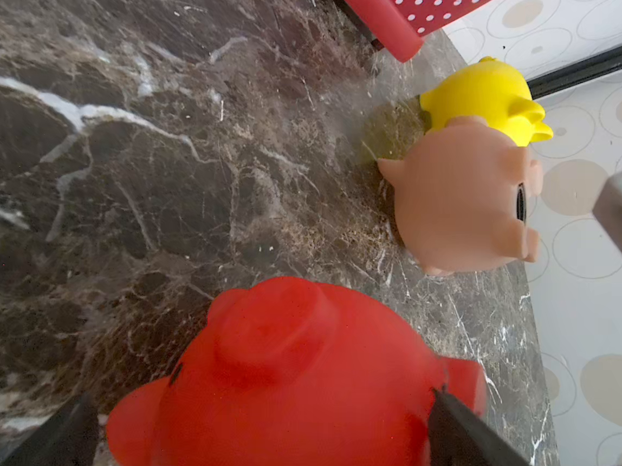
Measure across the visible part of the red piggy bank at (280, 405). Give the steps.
True span ≈ 11.4 cm
Edge pixels: (117, 405), (483, 405)
Span in pixels = 483 − 117 = 366 px
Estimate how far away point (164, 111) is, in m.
0.181
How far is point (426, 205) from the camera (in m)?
0.289
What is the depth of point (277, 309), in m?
0.107
